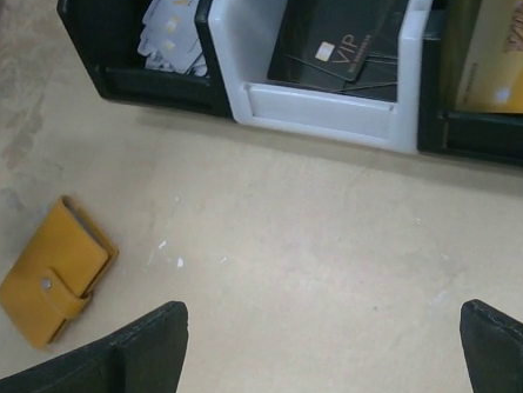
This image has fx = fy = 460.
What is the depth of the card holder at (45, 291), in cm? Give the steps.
Real span ≈ 10.8 cm
Edge pixels: (20, 330), (93, 220)
Span in the image = √((93 - 20)² + (330 - 220)²) = 132 px
Depth = focal length · real span / span in the image = 460 · 10.8 / 132 = 37.6 cm
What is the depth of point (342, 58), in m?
0.28
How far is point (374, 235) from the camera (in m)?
0.29
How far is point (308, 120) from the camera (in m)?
0.28
